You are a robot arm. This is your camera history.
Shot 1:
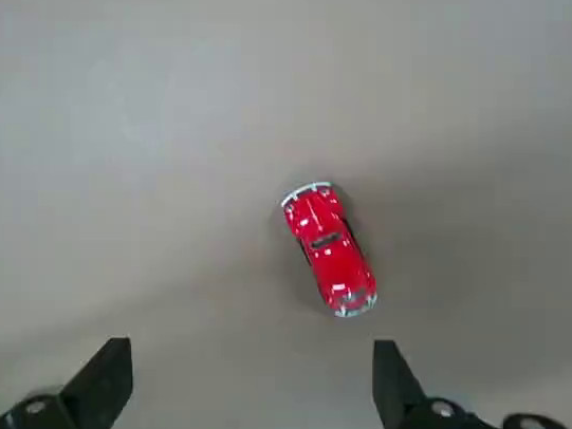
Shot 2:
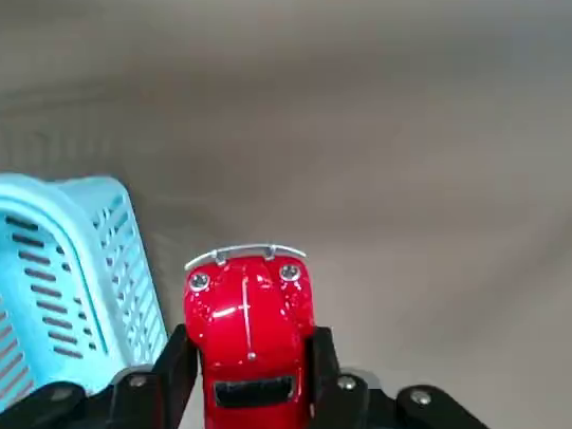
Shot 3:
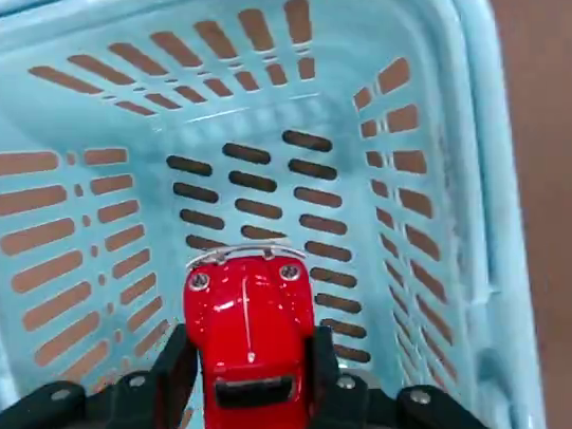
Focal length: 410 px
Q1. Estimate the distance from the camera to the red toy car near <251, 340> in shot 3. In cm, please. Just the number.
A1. 12.6

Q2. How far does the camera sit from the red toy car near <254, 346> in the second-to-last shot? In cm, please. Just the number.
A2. 12.7

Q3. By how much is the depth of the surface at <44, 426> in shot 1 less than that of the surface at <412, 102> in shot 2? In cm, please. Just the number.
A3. 33.9

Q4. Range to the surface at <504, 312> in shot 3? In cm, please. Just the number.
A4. 14.0

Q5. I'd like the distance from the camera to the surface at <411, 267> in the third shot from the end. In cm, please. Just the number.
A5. 35.8

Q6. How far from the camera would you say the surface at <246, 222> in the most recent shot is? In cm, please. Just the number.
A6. 32.5

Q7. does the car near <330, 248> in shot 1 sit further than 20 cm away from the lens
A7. Yes

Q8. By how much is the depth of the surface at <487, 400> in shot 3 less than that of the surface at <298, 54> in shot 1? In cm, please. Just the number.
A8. 17.3

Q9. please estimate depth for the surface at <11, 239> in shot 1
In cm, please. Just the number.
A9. 35.6

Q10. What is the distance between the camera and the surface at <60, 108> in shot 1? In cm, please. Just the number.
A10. 33.5

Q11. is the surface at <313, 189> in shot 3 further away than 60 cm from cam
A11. No

